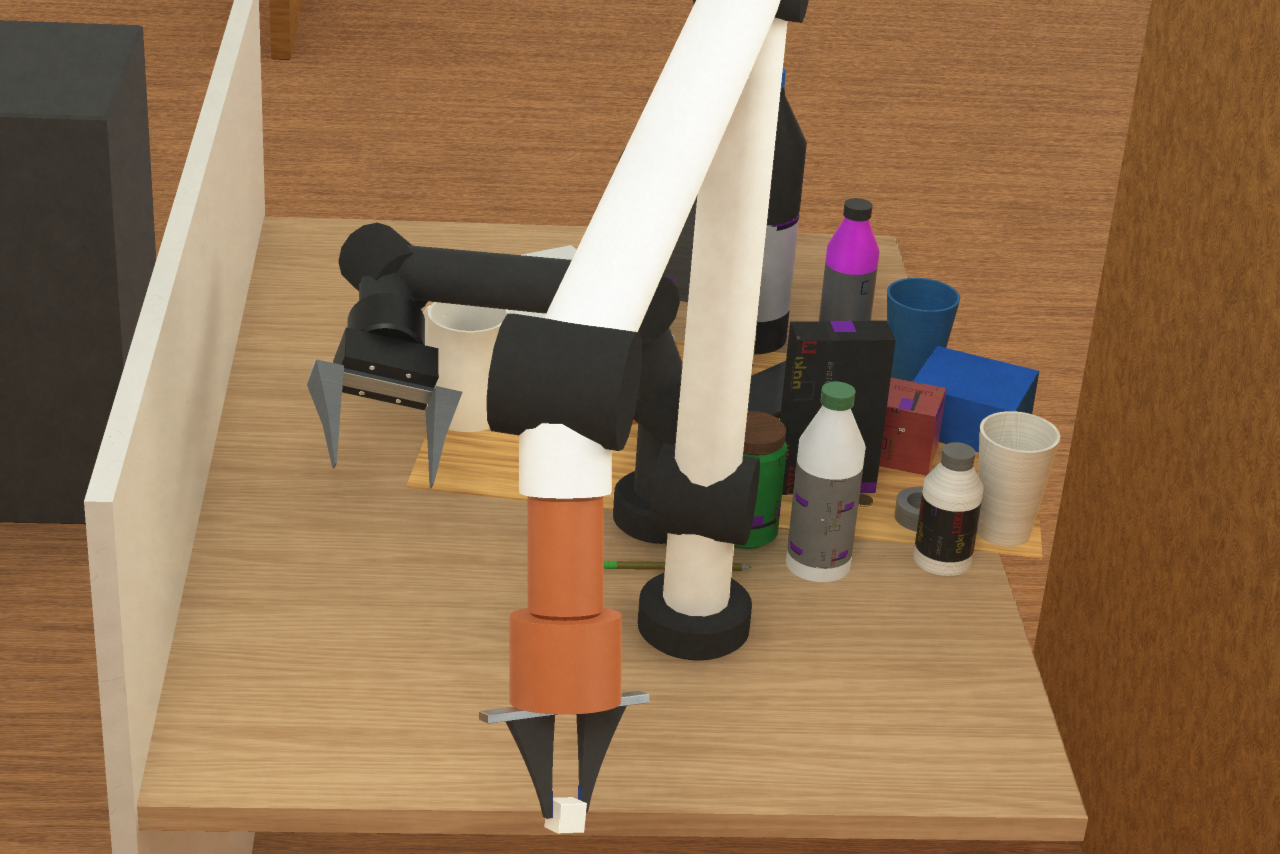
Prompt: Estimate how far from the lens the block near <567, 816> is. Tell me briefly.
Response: Roughly 1.43 metres from the viewpoint.

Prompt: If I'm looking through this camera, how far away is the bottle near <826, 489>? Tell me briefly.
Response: Approximately 2.03 metres.

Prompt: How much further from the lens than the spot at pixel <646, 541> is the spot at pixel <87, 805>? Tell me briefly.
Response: Something like 0.66 metres.

